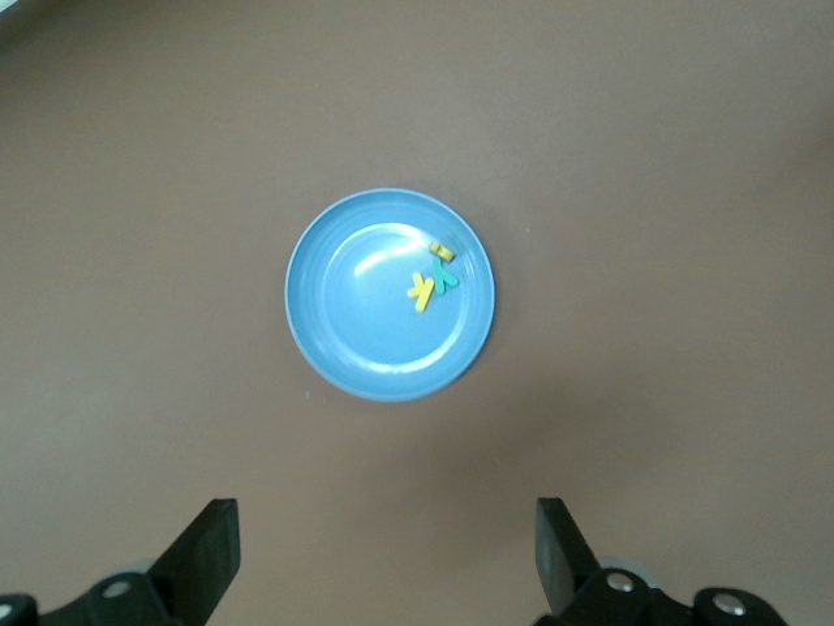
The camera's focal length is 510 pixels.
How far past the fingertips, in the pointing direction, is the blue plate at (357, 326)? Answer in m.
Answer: 0.336 metres along the approach axis.
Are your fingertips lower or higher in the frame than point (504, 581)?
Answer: The fingertips are higher in the frame.
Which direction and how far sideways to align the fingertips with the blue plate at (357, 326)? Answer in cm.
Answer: It's 5.3 centimetres left.
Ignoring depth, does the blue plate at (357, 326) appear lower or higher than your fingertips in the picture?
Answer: The blue plate at (357, 326) is higher in the picture.
